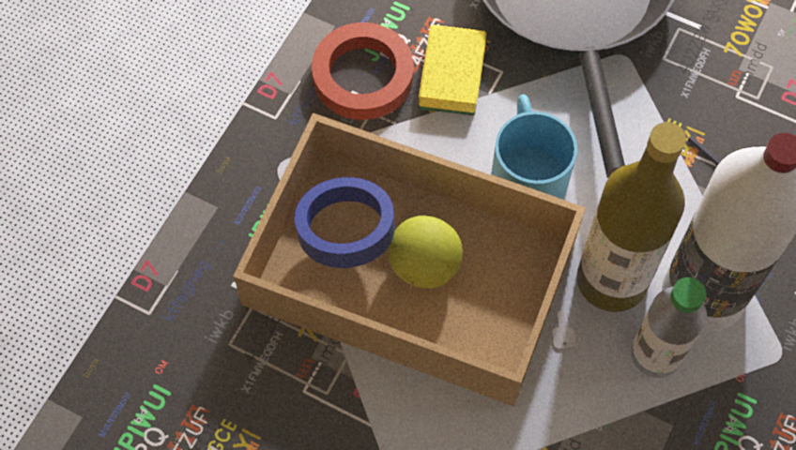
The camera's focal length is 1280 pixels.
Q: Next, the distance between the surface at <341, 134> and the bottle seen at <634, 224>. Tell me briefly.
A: My estimate is 0.35 meters.
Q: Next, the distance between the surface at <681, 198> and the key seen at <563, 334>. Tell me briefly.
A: My estimate is 0.22 meters.
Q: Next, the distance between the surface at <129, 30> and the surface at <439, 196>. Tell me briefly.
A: My estimate is 1.04 meters.
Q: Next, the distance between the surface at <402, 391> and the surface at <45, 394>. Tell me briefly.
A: My estimate is 0.86 meters.
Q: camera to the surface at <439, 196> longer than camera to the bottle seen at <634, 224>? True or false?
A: True
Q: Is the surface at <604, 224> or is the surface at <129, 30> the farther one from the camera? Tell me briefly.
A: The surface at <129, 30> is the more distant one.
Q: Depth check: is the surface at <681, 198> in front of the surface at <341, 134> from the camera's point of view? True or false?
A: True
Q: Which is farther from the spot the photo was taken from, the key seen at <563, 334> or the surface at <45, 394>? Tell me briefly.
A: Probably the surface at <45, 394>.
